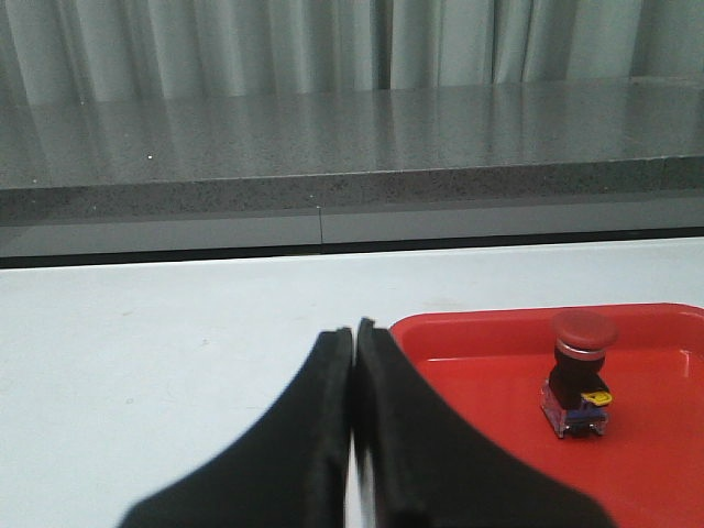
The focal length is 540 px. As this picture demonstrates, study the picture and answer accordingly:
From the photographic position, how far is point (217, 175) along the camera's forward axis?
0.610m

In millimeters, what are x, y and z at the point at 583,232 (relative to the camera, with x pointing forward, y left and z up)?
(626, -265, 10)

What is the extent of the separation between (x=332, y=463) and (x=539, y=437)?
33.2 centimetres

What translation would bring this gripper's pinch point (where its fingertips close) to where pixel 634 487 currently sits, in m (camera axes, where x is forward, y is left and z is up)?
(0.200, -0.163, -0.109)

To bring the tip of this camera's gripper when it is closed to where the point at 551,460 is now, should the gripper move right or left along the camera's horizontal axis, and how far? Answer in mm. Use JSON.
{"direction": "right", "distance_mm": 123}

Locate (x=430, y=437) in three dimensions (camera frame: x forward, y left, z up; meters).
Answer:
(0.070, -0.010, -0.025)

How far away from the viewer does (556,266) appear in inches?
22.72

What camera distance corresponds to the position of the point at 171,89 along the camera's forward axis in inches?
44.25

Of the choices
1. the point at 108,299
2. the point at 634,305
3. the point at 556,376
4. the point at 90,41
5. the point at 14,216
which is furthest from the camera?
the point at 90,41

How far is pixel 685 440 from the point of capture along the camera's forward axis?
34.7 centimetres

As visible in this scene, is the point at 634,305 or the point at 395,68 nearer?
the point at 634,305

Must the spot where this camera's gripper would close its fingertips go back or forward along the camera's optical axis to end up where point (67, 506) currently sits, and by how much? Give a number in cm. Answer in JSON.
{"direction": "forward", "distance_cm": 20.7}

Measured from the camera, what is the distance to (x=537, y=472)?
61 millimetres

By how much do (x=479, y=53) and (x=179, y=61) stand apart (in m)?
0.606

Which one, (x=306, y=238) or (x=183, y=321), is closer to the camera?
(x=183, y=321)

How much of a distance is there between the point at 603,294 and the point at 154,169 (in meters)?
0.506

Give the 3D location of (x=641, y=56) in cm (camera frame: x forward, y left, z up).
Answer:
(115.2, -60.8, 38.9)

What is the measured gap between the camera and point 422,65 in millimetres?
1130

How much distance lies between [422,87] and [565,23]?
31.4cm

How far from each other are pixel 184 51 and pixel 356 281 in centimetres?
77.7

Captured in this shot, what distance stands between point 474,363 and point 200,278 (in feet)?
1.011

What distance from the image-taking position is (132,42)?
111.5cm

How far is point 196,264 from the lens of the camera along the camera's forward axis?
61.5 centimetres

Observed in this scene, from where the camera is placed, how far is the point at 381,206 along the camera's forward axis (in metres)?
0.610

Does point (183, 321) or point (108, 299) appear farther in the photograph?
point (108, 299)

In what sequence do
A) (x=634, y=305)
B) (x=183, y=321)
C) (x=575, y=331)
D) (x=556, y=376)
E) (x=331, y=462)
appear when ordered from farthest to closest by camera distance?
1. (x=183, y=321)
2. (x=634, y=305)
3. (x=556, y=376)
4. (x=575, y=331)
5. (x=331, y=462)

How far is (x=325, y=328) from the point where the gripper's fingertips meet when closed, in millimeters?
375
